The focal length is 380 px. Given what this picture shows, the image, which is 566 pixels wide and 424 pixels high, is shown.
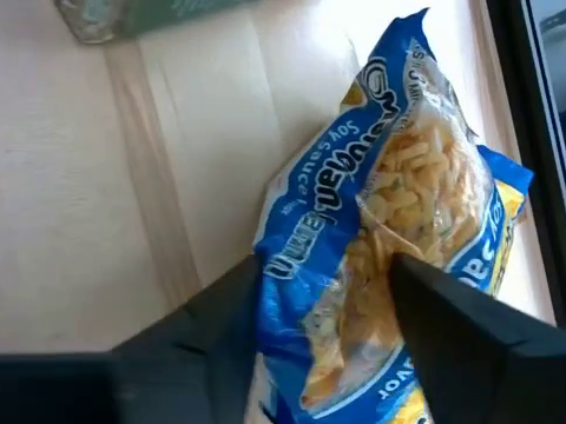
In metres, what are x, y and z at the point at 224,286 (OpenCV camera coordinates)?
(-0.012, 0.016, 0.084)

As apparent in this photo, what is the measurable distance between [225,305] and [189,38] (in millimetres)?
96

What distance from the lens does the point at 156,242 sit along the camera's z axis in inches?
4.62

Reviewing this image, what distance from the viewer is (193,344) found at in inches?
2.40

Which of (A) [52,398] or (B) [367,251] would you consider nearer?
(A) [52,398]

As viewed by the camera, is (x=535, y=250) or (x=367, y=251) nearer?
(x=367, y=251)

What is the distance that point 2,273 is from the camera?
9.7 centimetres

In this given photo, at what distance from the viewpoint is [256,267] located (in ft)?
0.311

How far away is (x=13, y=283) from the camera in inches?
3.85

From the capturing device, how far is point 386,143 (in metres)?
0.103

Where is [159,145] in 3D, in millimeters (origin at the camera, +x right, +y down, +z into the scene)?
(-38, -21, 121)

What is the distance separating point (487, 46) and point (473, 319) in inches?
9.25

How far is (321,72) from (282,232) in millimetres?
89

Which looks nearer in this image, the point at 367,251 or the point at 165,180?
the point at 367,251

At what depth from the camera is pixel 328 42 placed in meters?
0.164

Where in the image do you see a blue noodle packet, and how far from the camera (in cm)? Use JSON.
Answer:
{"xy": [396, 212], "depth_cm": 9.7}

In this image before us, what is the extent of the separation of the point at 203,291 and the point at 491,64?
24.4cm

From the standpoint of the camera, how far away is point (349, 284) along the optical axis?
0.312ft
